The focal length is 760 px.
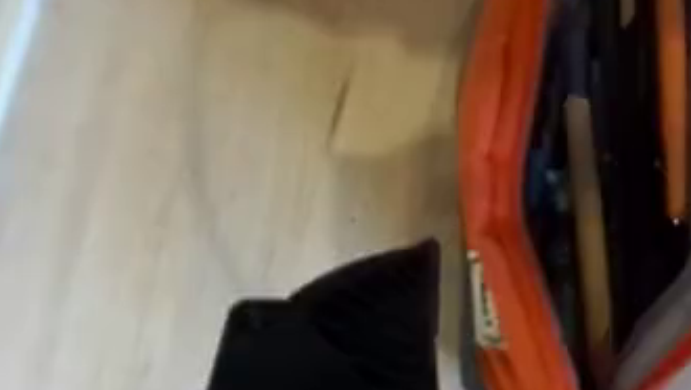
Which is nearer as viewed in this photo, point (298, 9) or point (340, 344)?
point (340, 344)

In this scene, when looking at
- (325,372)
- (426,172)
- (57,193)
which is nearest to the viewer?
(325,372)

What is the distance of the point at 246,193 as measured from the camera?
13.30 inches

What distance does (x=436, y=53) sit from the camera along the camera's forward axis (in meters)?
0.318

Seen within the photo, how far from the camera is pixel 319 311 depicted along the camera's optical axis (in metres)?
0.145

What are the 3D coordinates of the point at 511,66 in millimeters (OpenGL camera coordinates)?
(50, 39, -226)

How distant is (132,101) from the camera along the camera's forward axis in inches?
13.43

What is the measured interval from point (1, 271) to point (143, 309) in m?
0.065

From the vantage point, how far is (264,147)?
33.4 centimetres

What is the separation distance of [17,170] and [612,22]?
10.12 inches

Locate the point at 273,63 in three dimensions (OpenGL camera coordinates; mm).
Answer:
(-29, 55, -330)

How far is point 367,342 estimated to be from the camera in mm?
135

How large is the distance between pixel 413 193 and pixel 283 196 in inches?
2.20

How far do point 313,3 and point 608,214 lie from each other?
0.149m

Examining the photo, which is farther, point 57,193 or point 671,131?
point 57,193

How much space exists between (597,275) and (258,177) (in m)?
0.149

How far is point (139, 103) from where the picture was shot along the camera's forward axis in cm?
34.1

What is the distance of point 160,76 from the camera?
0.338m

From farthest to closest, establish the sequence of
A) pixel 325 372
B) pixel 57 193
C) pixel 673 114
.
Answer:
pixel 57 193 → pixel 673 114 → pixel 325 372

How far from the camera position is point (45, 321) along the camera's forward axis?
359 mm

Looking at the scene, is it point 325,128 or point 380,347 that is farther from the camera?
point 325,128

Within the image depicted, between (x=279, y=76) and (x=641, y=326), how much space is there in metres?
0.179

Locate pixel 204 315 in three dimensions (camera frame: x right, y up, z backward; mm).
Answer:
(-61, -54, -346)
